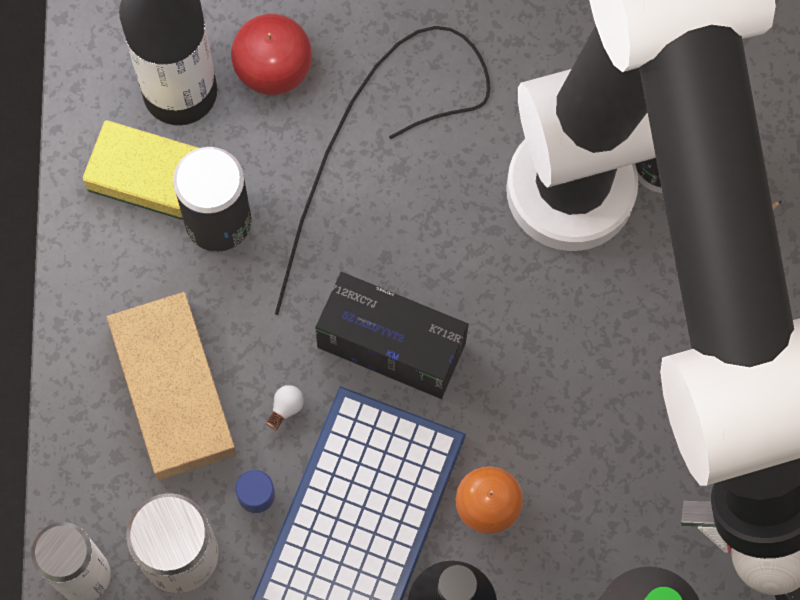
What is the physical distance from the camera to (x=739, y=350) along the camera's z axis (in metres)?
1.366

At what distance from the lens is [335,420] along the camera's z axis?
1867 mm

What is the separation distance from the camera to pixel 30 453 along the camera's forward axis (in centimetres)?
186.9

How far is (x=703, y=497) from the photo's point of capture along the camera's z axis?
1.863 m

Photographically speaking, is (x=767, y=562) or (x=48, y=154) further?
(x=48, y=154)

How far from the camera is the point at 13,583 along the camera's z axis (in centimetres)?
245.0

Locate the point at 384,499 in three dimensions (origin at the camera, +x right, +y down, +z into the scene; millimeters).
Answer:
(-15, 188, 1842)

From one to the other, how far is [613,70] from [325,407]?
53.4 centimetres

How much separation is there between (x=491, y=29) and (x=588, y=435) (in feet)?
1.429

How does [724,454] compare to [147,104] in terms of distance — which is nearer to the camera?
[724,454]

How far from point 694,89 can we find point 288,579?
695mm

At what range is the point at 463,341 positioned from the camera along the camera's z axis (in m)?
1.861

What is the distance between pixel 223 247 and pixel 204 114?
148 mm

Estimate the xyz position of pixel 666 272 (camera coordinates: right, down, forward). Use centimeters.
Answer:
(26.3, -2.7, 193.0)

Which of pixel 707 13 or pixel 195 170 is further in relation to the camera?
pixel 195 170

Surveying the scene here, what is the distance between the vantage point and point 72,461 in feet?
6.126

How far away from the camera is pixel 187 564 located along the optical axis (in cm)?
172.9
